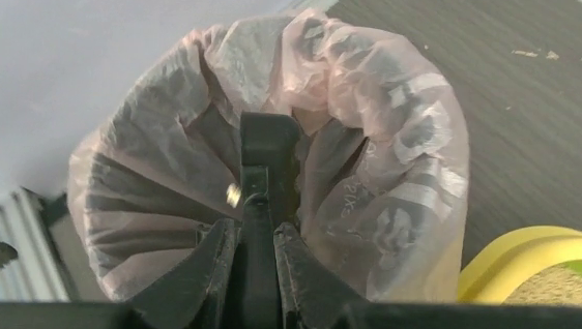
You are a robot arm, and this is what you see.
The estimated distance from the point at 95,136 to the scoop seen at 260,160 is 6.6 inches.
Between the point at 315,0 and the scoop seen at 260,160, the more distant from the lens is the point at 315,0.
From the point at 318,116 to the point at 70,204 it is 7.2 inches.
